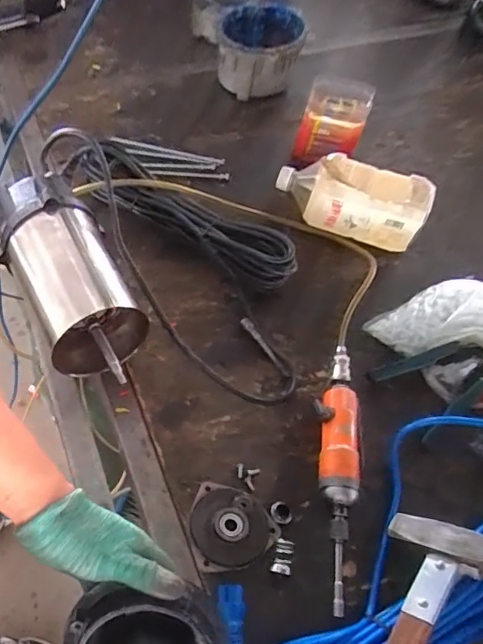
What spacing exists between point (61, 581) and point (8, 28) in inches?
48.22

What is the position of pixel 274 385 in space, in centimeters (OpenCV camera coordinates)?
(3.6, 8.9, 63.9)

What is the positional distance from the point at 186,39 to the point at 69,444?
2.857 feet

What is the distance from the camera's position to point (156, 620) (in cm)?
38.4

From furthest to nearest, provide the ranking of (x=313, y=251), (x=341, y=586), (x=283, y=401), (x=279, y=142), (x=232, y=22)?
1. (x=232, y=22)
2. (x=279, y=142)
3. (x=313, y=251)
4. (x=283, y=401)
5. (x=341, y=586)

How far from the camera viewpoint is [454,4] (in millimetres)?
1284

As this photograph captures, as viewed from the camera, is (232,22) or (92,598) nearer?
(92,598)

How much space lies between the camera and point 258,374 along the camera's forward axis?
25.32 inches

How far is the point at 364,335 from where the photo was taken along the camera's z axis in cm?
72.4

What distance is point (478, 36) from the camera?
1.213m

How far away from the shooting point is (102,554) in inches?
13.64

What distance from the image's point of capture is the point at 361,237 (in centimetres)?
81.8

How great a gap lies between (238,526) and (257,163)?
64.4cm

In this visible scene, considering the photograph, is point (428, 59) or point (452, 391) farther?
point (428, 59)

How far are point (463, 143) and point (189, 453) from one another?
770 mm

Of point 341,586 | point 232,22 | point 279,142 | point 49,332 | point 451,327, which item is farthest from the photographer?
point 232,22

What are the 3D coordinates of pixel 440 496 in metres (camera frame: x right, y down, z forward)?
(0.221, 0.209, 0.587)

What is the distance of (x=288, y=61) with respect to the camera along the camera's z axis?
980 mm

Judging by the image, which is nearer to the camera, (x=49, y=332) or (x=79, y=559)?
(x=79, y=559)

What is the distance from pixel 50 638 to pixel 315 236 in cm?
108.3

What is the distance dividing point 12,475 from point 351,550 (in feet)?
1.230

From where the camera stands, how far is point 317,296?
2.398ft

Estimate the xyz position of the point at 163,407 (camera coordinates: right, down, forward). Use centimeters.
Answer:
(-9.7, 10.9, 58.2)
